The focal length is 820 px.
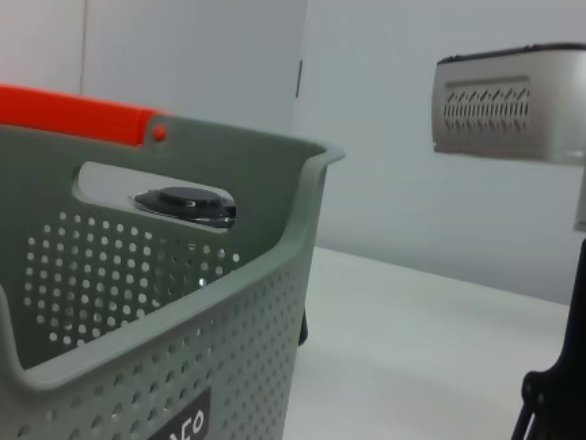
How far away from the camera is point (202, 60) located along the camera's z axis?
0.775m

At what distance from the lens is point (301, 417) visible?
54.1 cm

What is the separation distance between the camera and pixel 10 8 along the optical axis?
1.753ft

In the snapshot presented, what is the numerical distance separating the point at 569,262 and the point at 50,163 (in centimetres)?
61.4

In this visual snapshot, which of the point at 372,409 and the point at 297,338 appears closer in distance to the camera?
the point at 297,338

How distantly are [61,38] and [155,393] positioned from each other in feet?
1.254

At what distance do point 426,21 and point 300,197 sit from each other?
0.606 m

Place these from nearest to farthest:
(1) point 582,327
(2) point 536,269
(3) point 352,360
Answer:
(1) point 582,327 → (3) point 352,360 → (2) point 536,269

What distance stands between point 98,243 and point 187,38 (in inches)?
11.63

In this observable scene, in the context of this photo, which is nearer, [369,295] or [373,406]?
[373,406]

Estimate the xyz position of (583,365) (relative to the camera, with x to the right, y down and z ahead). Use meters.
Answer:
(0.121, 0.061, 0.355)

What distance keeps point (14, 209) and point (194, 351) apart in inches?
10.46

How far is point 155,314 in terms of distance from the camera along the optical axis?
264 mm

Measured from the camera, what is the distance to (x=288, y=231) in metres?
0.369

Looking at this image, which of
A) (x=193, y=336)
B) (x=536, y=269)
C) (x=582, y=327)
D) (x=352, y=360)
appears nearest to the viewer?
(x=193, y=336)

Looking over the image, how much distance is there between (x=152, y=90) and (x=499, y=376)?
37.0 centimetres

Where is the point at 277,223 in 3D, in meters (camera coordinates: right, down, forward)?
(-0.009, 0.002, 0.458)

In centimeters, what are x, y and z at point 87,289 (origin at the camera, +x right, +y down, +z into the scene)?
(-12.9, 4.4, 51.3)

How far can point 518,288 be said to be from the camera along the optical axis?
0.940m

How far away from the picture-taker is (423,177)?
95.4 cm

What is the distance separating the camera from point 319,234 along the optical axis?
3.316 ft

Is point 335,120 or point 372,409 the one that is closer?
point 372,409

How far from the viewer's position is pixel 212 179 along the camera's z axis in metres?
0.473
